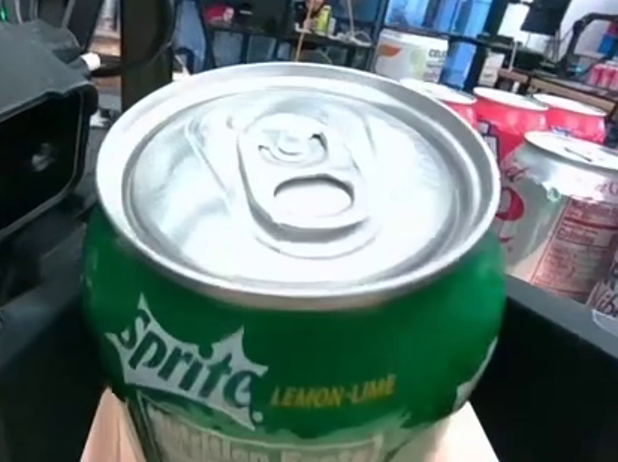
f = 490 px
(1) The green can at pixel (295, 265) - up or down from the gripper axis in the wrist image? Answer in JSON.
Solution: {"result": "up"}
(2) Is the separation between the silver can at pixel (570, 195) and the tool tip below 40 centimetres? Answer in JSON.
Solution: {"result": true}
